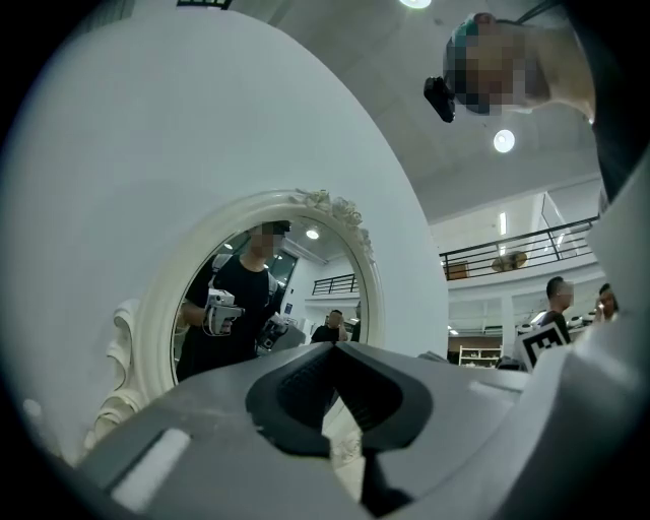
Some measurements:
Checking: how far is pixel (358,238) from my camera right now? ~420 millimetres.
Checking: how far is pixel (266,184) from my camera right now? ~290 millimetres.
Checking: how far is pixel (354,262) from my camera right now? ~454 millimetres.
